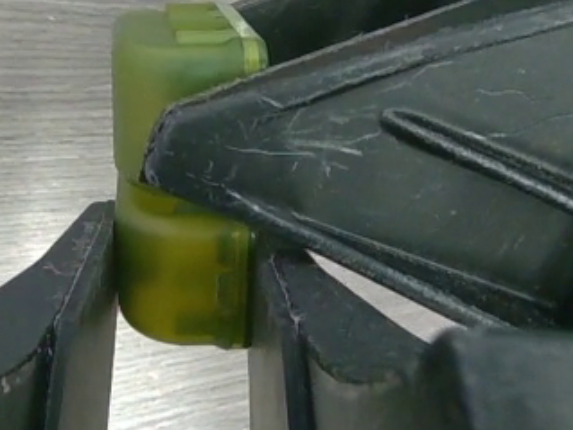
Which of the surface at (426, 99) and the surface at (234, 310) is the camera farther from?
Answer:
The surface at (234, 310)
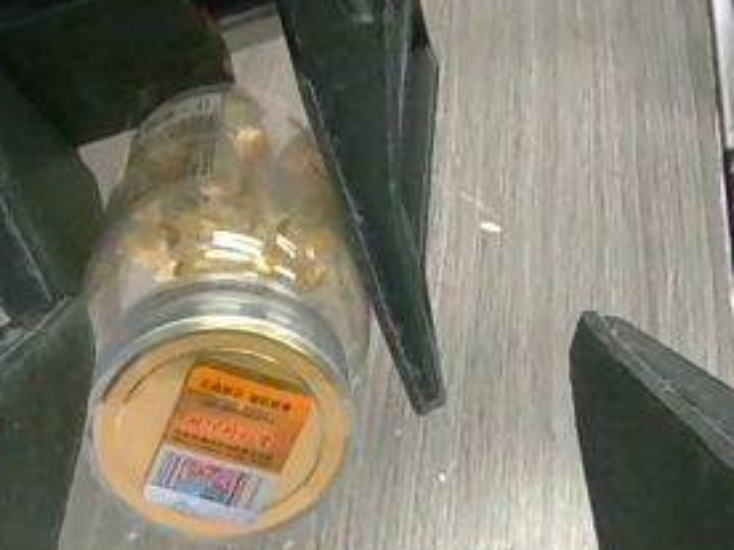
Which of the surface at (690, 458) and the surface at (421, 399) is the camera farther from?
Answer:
The surface at (421, 399)
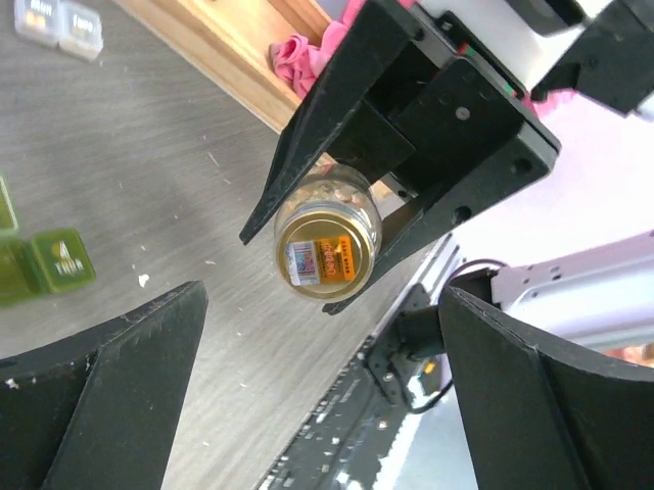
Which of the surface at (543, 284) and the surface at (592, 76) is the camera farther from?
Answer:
The surface at (543, 284)
